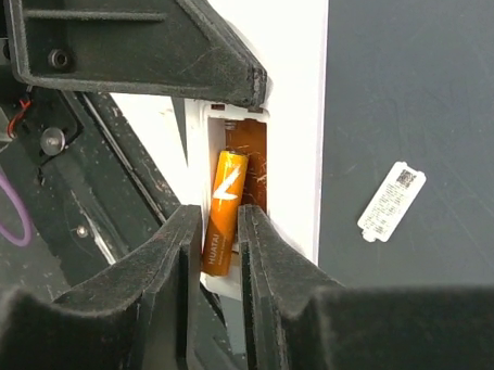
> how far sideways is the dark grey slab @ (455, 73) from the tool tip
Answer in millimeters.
162 mm right
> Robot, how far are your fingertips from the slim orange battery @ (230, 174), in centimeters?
1.5 cm
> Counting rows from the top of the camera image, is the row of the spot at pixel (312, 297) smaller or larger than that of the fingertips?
larger
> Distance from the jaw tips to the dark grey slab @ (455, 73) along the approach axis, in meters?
0.158 m
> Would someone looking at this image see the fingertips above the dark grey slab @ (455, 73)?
no
